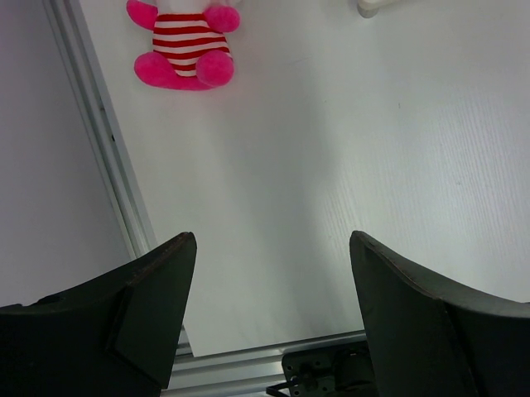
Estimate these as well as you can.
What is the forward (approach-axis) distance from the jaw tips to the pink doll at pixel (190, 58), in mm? About 255 millimetres, forward only.
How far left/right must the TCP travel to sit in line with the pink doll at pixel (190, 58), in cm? About 8.8 centimetres to the left.
